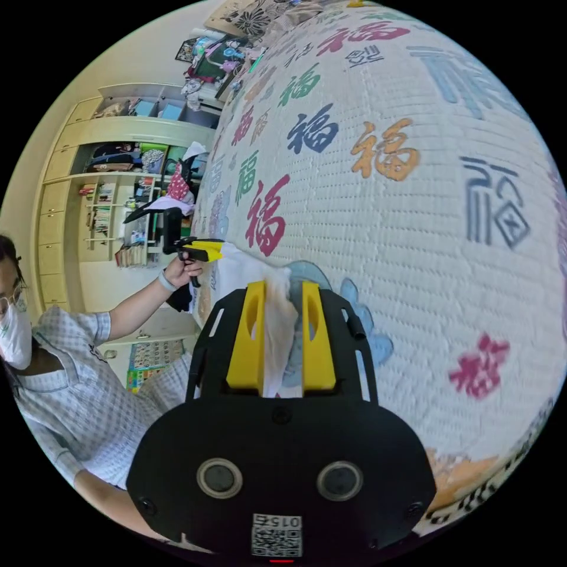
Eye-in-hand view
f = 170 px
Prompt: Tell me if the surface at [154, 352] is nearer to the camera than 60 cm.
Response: no

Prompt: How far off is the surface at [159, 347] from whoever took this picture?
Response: Approximately 154.1 cm.

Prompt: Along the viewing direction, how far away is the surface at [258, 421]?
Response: Estimated at 4.2 cm.

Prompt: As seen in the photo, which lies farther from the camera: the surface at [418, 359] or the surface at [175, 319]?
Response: The surface at [175, 319], by depth.

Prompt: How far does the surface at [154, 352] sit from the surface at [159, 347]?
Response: Just about 10.1 cm.

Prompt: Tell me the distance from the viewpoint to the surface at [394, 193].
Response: Estimated at 9.0 cm.

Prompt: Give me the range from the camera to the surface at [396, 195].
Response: Maybe 9.0 cm.

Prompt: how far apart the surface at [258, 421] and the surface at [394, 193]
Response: 14.7 cm

